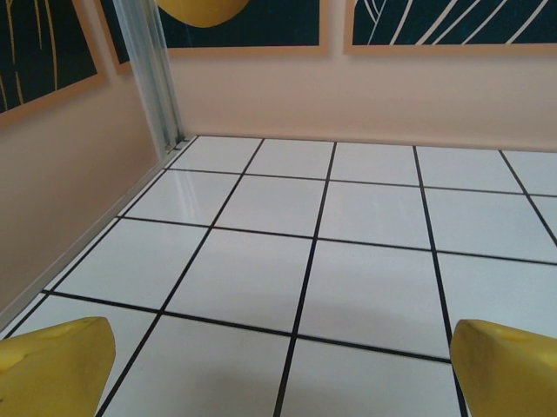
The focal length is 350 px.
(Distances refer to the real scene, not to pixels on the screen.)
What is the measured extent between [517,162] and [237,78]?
373 mm

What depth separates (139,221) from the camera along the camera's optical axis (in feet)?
1.13

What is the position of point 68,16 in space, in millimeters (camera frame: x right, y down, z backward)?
(-225, -210, -368)

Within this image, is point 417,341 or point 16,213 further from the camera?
point 16,213

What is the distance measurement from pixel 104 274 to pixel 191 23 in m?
0.35

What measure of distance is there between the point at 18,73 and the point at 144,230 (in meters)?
0.19

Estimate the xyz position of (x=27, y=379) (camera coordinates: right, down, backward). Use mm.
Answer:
(-47, 32, -64)

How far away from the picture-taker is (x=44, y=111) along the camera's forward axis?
13.58 inches

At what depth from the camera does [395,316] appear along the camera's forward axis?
9.34 inches

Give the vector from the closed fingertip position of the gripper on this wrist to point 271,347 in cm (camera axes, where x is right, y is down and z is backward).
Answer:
(-0.5, 5.5, -13.1)

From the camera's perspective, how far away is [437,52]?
41.4 cm

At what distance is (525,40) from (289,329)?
416 millimetres

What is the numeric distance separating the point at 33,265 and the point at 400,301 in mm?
331

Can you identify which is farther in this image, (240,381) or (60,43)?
(60,43)

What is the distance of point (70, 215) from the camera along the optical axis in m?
0.37

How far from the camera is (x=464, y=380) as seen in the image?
3.54 inches

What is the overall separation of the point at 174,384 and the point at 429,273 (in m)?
0.20

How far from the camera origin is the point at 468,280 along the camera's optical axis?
10.20 inches

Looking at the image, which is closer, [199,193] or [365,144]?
[199,193]

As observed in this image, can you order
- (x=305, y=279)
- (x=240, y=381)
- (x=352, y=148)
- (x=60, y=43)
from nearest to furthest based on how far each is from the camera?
1. (x=240, y=381)
2. (x=305, y=279)
3. (x=60, y=43)
4. (x=352, y=148)

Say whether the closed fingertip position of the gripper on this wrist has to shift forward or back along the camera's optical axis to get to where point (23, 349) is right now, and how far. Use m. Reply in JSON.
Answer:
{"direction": "back", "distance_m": 0.022}

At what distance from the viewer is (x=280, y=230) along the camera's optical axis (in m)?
0.32

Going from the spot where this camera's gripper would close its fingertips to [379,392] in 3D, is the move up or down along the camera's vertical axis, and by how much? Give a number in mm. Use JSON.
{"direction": "down", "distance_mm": 71}

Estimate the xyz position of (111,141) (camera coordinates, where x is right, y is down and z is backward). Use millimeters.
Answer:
(-211, -89, -438)

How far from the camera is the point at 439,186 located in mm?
365

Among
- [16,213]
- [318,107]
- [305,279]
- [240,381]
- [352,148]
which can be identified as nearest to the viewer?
[240,381]

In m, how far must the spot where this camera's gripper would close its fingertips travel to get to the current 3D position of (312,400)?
0.13
